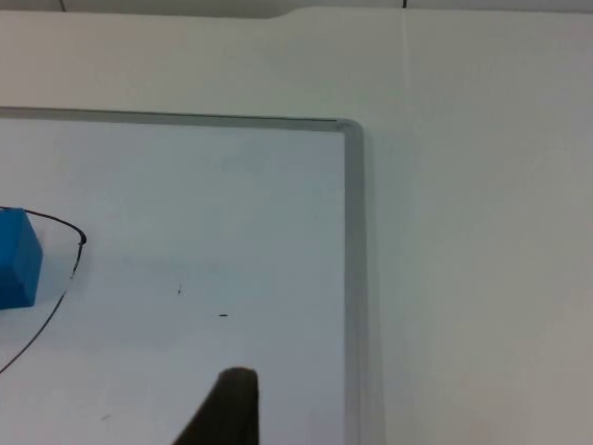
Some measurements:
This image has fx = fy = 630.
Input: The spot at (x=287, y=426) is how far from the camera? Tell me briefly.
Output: Close to 39.0 cm.
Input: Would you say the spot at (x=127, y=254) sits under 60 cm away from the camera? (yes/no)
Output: Yes
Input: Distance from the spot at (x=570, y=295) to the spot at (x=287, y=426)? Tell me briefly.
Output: Looks like 22.6 cm.
